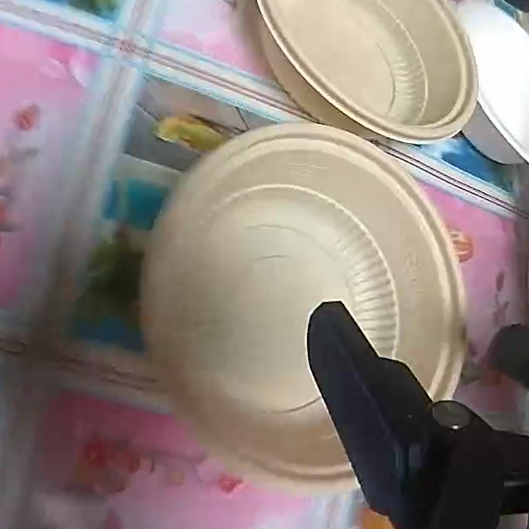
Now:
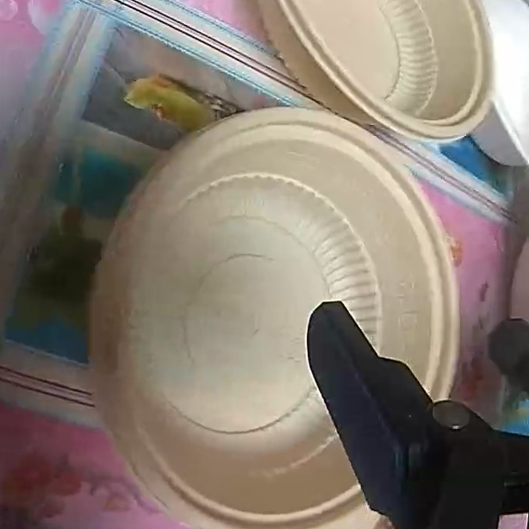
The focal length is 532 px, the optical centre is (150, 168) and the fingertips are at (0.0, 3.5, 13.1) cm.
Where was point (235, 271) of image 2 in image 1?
[264, 271]
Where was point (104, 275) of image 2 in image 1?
[147, 279]
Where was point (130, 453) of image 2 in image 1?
[191, 429]
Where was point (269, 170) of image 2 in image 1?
[280, 181]
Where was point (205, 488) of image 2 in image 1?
[267, 454]
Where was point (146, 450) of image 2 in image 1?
[204, 426]
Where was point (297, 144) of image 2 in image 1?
[299, 153]
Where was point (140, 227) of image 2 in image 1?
[171, 235]
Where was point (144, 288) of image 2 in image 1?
[182, 287]
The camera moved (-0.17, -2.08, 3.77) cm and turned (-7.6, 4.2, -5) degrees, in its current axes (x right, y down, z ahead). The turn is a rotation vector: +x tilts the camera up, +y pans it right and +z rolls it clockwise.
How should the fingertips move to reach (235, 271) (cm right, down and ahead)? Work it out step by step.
Same point in image 1: (264, 271)
Lens distortion: small
With the camera's turn undone = (264, 271) rotated by (7.6, -4.2, 5) degrees = (216, 206)
Shift in y = 206 - 271 = -65 px
Pixels from centre = 206 - 168 = 38 px
Depth = (focal length * move down - pixels from centre * move ahead) / shift = (532 * (-2.08) - 38 * 3.77) / (-65) = (-1106.56 - 143.26) / (-65) = -1249.82 / (-65) = 19.2 cm
Right of the camera: about 3.2 cm
Down from the camera: about 3.8 cm
From the fingertips = (right, down, depth) - fingertips = (3.2, 3.8, 19.2) - (0.0, 3.5, 13.1) = (3.2, 0.3, 6.1) cm
Between the fingers? no
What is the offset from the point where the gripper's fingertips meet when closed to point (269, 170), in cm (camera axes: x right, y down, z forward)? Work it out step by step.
Same point in image 1: (280, 181)
Lens distortion: small
With the camera's turn undone = (280, 181) rotated by (7.6, -4.2, 5) degrees = (241, 120)
Shift in y = 120 - 170 = -50 px
Pixels from centre = 120 - 168 = -48 px
Depth = (focal length * move down - pixels from centre * move ahead) / shift = (532 * (-2.08) - (-48) * 3.77) / (-50) = (-1106.56 - (-180.96)) / (-50) = -925.6 / (-50) = 18.5 cm
Right of the camera = (x - centre x) * depth / focal length = (269 - 150) * 18.5 / 532 = 4.1 cm
Down from the camera = (y - centre y) * depth / focal length = (170 - 168) * 18.5 / 532 = 0.1 cm
From the fingertips = (right, down, depth) - fingertips = (4.1, 0.1, 18.5) - (0.0, 3.5, 13.1) = (4.1, -3.4, 5.4) cm
Between the fingers? no
